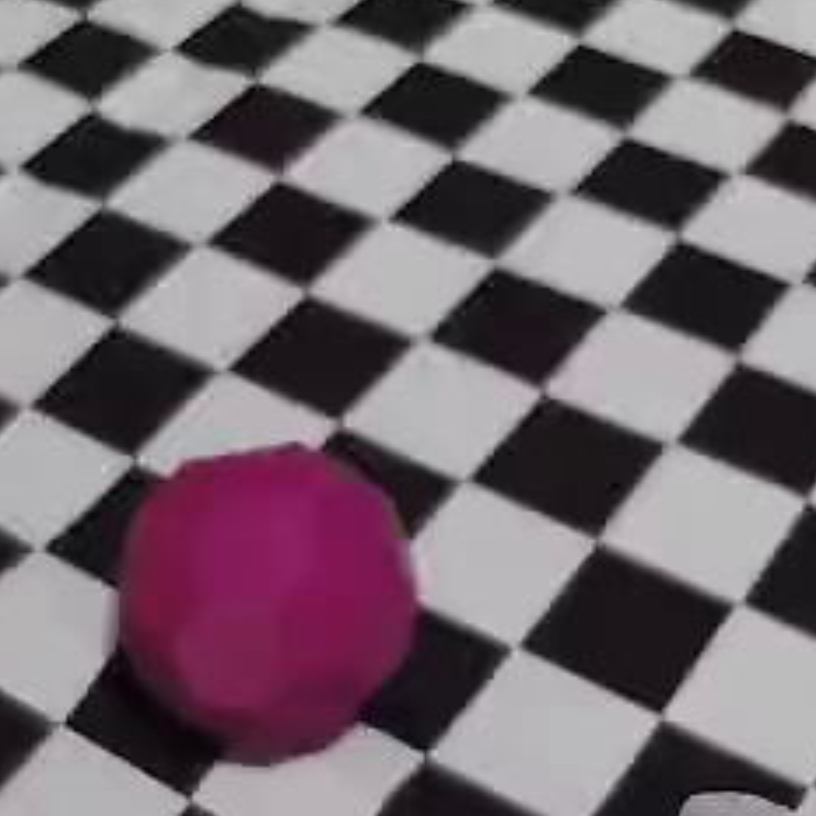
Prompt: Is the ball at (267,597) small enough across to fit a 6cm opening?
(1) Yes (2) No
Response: (1)

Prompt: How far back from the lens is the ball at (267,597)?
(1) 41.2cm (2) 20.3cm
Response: (2)

